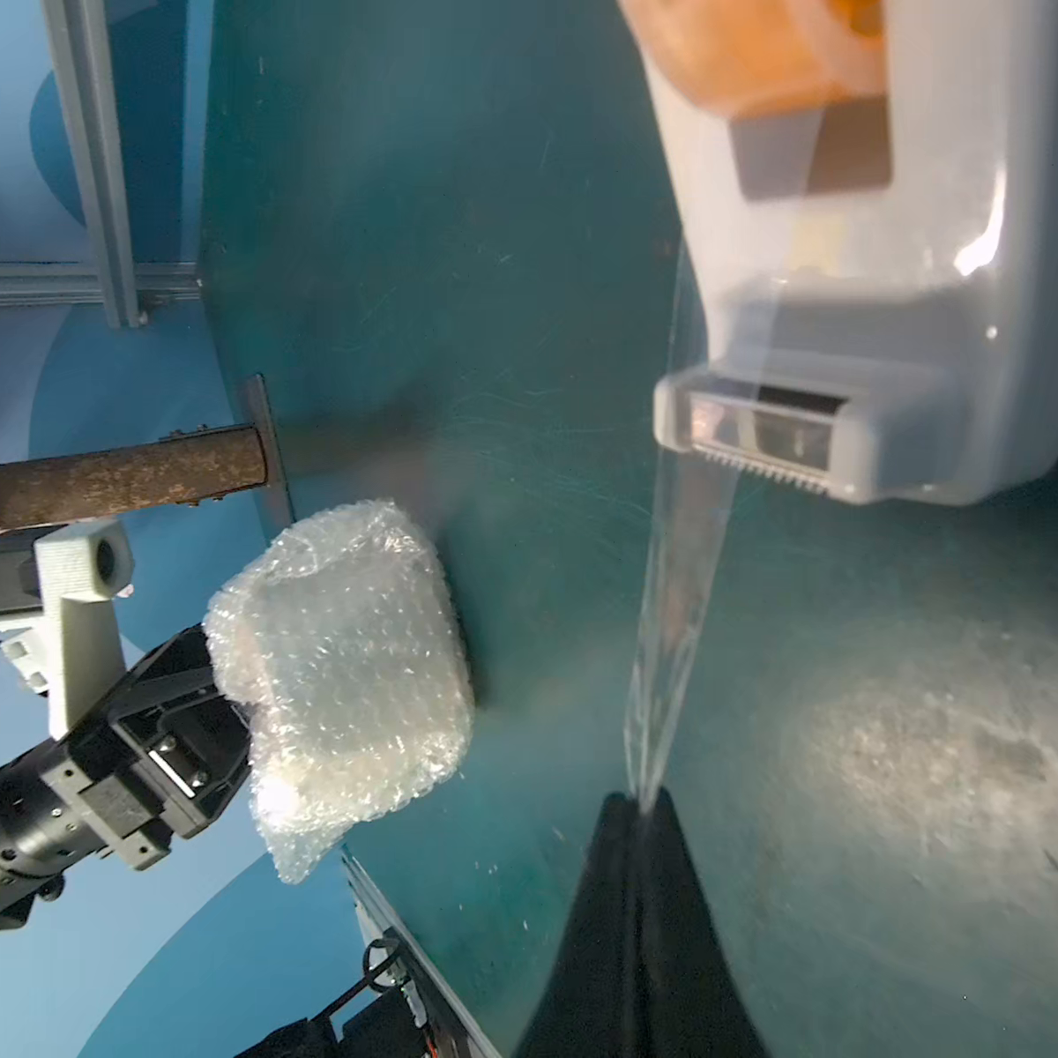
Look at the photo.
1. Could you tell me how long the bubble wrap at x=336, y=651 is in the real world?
12.2 cm
